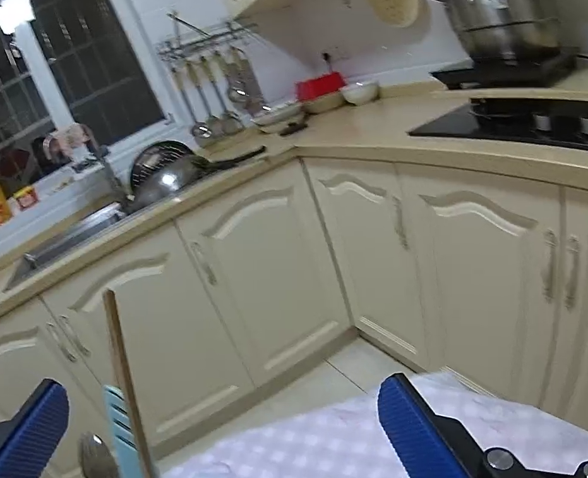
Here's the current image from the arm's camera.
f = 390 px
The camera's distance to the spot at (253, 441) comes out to 0.349 metres.
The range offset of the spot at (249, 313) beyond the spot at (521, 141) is 0.615 metres.
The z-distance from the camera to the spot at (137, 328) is 1.039 metres.
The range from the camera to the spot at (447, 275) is 0.871 metres.
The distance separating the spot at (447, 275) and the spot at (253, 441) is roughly 0.668 metres.
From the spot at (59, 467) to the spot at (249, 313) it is 0.872 metres.
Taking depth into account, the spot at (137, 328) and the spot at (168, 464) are 0.534 metres apart.
